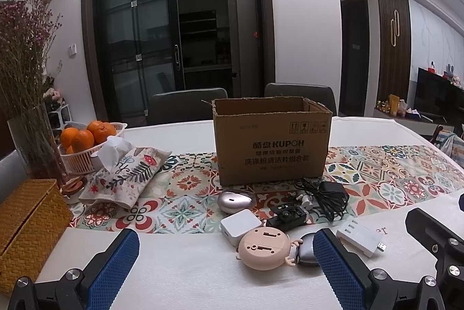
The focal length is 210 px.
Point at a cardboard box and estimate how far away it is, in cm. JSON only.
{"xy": [272, 139], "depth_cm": 37.8}
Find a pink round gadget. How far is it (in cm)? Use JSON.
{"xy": [265, 247], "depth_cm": 25.7}
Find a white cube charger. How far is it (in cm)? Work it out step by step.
Position in the image: (234, 225)
Endpoints: (225, 236), (252, 212)
Size in pixels = √((252 - 225)² + (236 - 212)²) = 36 px
Actual size ≈ 5.7 cm
Distance = focal length · actual size / size in pixels = 210 · 5.7 / 36 = 33.2 cm
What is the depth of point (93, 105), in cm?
153.6
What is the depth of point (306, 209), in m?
0.355
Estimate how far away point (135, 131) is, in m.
0.785
